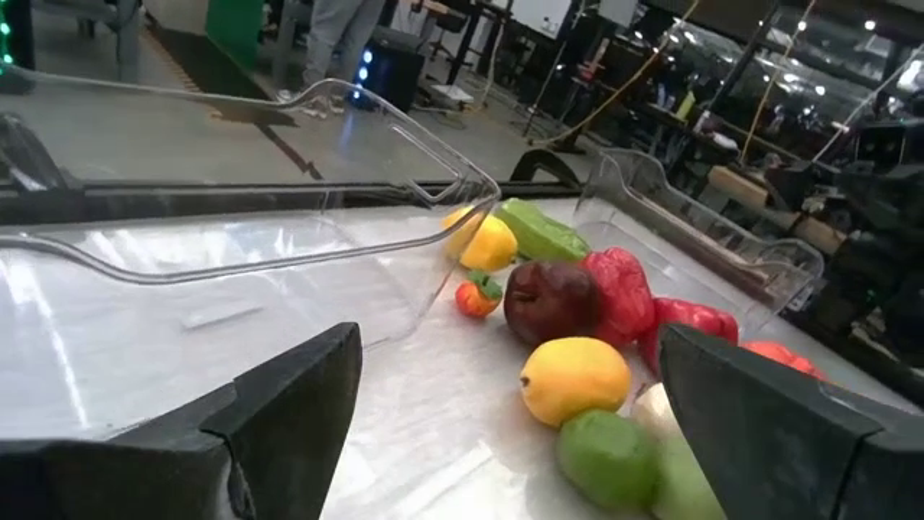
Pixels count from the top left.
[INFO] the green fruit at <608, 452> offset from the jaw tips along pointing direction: 9.9cm
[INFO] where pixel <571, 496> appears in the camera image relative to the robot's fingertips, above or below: Below
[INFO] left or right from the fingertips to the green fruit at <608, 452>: Right
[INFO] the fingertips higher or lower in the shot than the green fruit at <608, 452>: Higher
